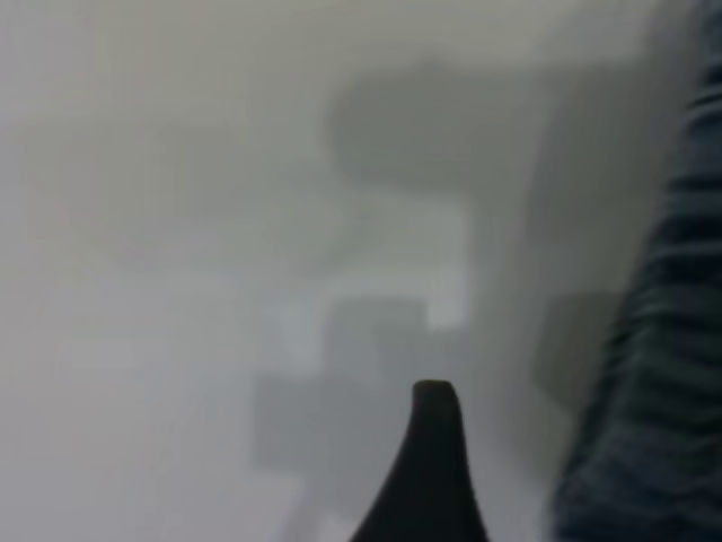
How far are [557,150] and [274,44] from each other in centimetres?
7.3

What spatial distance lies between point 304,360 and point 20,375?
7.5 centimetres

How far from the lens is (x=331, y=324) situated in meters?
0.171

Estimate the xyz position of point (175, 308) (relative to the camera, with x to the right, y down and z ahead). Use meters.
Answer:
(-0.049, 0.007, 0.175)

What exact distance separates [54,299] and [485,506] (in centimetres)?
12.1

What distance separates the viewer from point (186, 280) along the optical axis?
0.174 m

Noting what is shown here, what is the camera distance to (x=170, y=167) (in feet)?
0.570

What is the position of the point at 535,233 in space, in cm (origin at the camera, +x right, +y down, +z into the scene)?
(3.9, -1.1, 16.4)

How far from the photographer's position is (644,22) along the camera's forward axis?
160 mm

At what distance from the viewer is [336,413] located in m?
0.172

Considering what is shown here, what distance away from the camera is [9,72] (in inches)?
7.00

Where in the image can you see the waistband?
(666,372)

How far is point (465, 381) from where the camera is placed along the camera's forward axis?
6.61 inches

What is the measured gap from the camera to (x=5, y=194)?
179 millimetres

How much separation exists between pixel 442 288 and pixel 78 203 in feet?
0.310
